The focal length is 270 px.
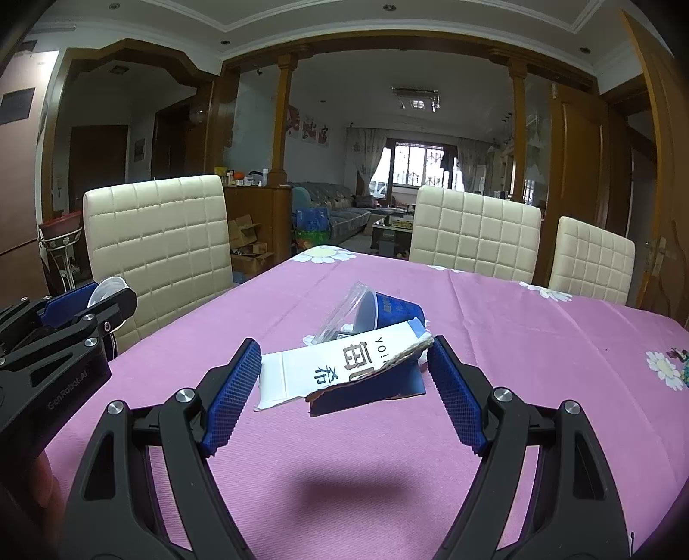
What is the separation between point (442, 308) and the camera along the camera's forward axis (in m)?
0.413

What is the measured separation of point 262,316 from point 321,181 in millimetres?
4784

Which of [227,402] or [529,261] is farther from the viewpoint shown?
[529,261]

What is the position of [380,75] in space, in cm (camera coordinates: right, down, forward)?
(50.4, -275.5, 285.6)

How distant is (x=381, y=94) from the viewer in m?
3.520

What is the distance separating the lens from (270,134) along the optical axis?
9.392ft

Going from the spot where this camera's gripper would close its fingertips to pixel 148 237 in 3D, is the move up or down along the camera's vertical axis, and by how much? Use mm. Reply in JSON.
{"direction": "up", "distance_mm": 124}

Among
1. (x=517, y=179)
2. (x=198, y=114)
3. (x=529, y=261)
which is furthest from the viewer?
(x=198, y=114)

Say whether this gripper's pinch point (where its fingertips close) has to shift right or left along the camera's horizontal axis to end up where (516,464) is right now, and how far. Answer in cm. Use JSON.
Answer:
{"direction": "right", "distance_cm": 4.2}

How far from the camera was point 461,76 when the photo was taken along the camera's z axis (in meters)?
2.389

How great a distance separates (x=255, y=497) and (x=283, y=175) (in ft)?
8.217

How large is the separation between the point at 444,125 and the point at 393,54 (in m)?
2.449

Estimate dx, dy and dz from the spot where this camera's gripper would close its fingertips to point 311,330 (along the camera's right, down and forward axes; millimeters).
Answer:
(-42, 31, 203)

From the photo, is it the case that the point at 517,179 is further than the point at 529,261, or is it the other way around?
the point at 517,179

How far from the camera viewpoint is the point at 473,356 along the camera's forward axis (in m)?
0.290

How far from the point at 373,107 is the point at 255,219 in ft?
10.990

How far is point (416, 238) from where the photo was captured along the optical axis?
2.425 feet

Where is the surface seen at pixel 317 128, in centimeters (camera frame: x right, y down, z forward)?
(-47.3, -265.4, 421.4)

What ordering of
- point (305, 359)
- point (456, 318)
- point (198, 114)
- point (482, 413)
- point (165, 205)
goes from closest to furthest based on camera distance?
point (482, 413), point (305, 359), point (456, 318), point (165, 205), point (198, 114)

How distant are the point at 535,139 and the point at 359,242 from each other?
9.193ft

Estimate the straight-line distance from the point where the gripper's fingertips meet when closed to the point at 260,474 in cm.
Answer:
11.8

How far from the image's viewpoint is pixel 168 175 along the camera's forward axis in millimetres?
2880

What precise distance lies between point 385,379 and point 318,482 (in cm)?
10.2

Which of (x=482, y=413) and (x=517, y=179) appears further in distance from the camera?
(x=517, y=179)

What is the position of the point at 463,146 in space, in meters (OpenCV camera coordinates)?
(2.429, -2.636, 4.537)

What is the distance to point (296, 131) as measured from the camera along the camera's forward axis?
3725mm

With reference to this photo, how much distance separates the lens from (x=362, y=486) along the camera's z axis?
140 millimetres
